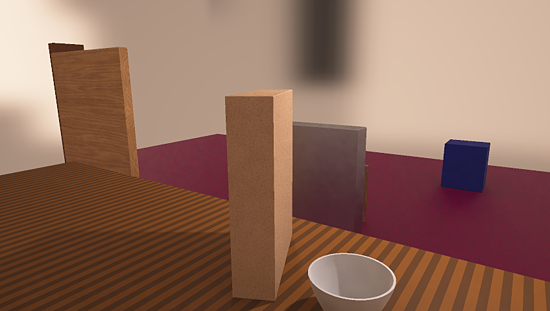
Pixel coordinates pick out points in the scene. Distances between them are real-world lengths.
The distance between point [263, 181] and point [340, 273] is 6.3 inches.
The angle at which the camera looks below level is 13°.
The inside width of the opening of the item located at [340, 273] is 3.7 inches.
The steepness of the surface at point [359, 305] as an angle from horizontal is 75°.
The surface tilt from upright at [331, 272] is 23°.
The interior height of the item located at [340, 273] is 1.9 inches.
